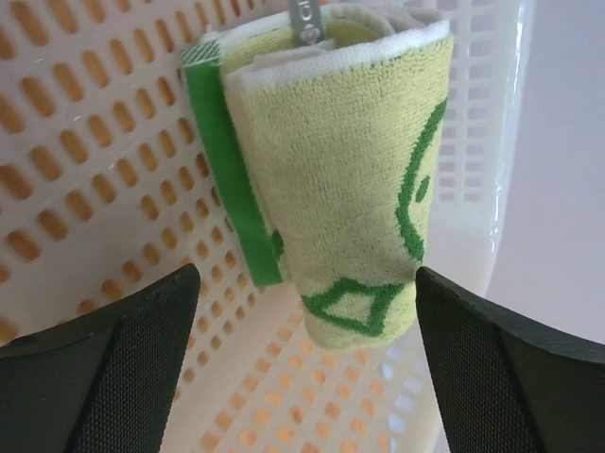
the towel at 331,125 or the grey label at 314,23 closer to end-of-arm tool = towel
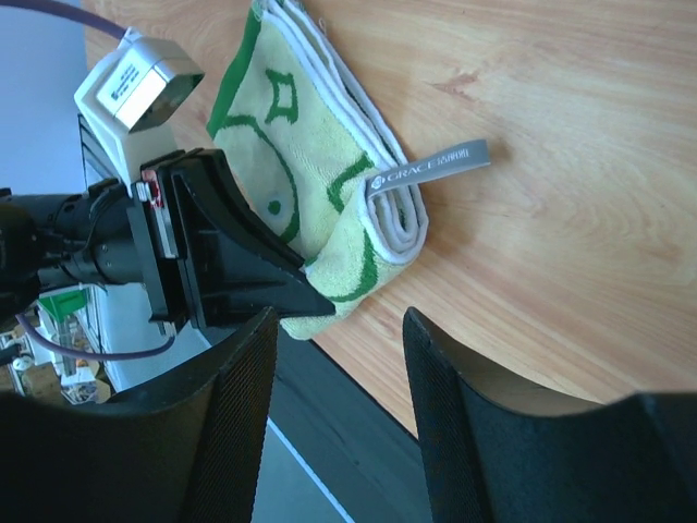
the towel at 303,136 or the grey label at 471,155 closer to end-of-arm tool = grey label
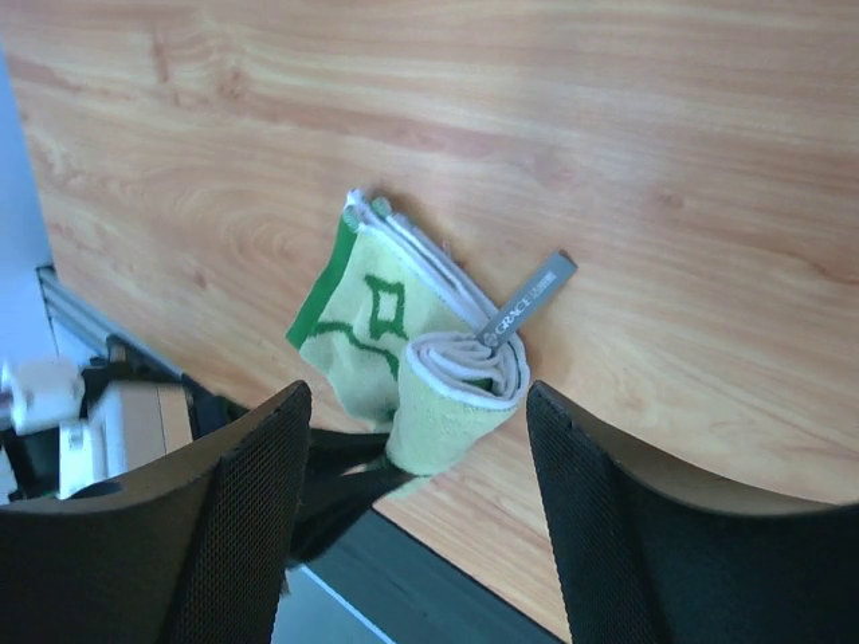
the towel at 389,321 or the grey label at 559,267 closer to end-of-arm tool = grey label
